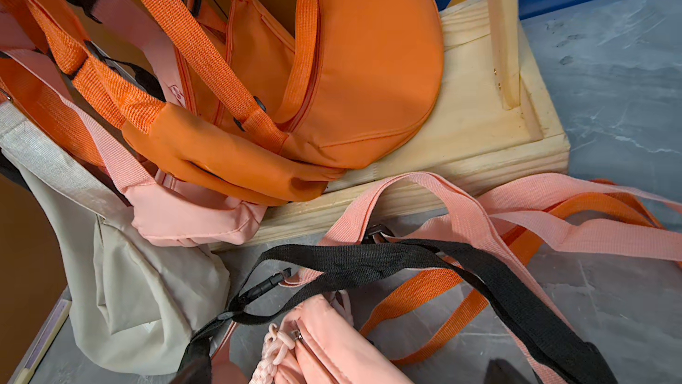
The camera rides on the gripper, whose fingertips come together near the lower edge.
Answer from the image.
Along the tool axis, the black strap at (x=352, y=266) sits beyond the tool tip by 169 millimeters.
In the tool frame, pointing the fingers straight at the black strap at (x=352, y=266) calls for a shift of 3 millimeters to the right and 92 millimeters down.
